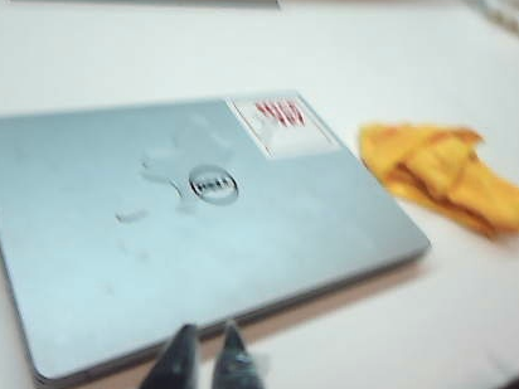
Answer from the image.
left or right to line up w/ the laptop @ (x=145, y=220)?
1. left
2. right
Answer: 1. left
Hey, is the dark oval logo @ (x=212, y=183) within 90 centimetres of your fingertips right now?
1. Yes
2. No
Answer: 1. Yes
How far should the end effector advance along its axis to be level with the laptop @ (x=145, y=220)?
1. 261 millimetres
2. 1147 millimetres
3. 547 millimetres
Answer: 1. 261 millimetres
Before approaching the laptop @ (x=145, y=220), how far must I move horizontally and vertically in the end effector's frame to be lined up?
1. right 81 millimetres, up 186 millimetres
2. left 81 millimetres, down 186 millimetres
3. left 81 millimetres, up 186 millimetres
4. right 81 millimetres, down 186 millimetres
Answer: 2. left 81 millimetres, down 186 millimetres
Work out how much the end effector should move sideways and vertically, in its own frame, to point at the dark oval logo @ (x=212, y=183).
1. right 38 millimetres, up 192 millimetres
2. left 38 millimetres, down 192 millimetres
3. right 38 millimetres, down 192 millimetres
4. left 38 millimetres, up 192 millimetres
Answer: 2. left 38 millimetres, down 192 millimetres
